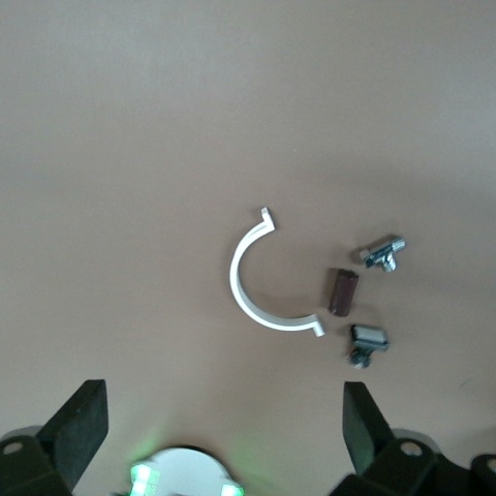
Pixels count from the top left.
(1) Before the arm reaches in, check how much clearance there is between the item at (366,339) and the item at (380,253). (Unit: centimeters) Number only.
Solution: 9
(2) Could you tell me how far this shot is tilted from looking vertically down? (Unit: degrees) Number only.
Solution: 20
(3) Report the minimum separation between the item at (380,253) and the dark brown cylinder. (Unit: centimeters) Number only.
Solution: 2
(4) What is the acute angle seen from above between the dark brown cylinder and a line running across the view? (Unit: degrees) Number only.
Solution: 82
